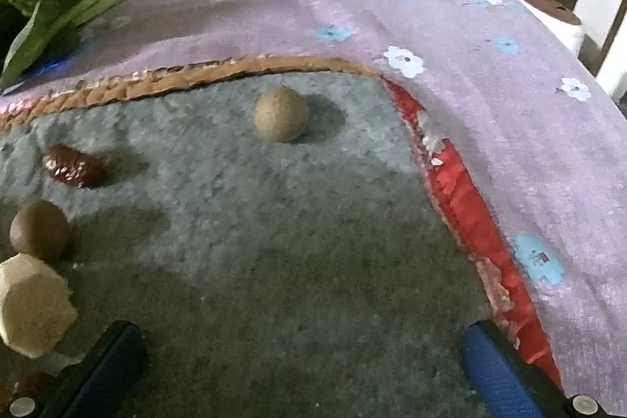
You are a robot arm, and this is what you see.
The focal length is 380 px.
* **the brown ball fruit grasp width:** 2 centimeters.
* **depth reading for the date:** 14 centimeters.
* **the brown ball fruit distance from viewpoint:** 15 centimeters.
